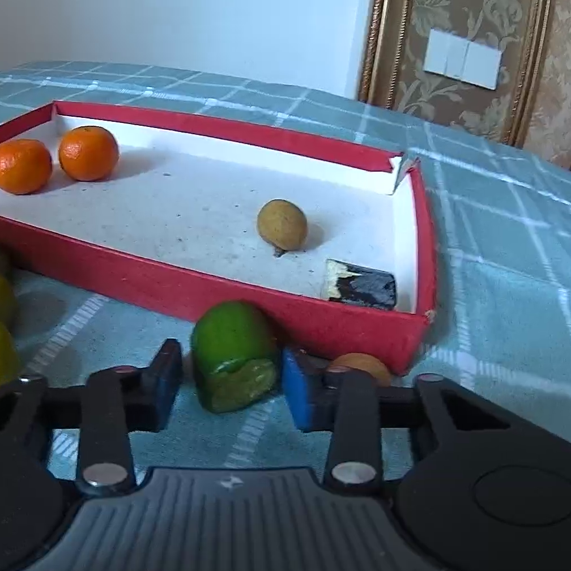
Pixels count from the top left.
Is it true that the small orange seen at (88, 150) is anywhere but the right half of the image?
yes
Which arrow key, left or right, moves a cursor on this image from the small orange seen at (88, 150) toward the small brown fruit seen at (280, 220)?
right
